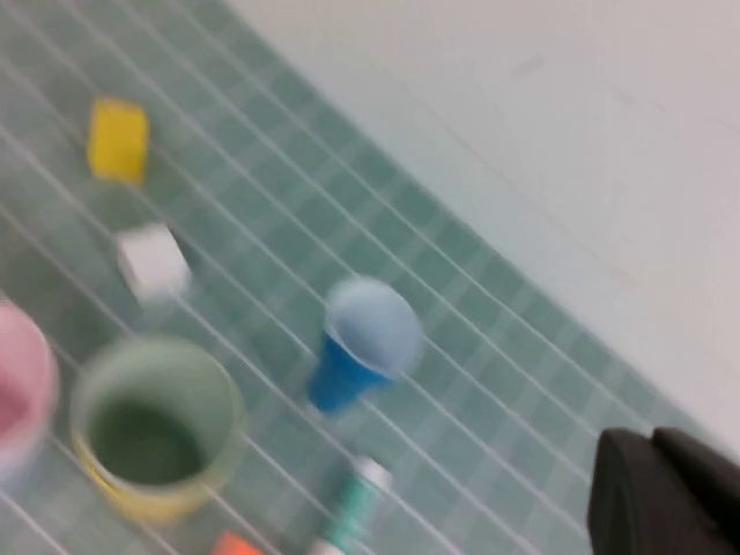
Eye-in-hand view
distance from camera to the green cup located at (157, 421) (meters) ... 0.439
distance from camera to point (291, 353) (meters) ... 0.512
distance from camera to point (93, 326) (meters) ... 0.463
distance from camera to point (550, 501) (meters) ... 0.526
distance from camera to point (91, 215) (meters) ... 0.506
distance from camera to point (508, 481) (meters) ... 0.522
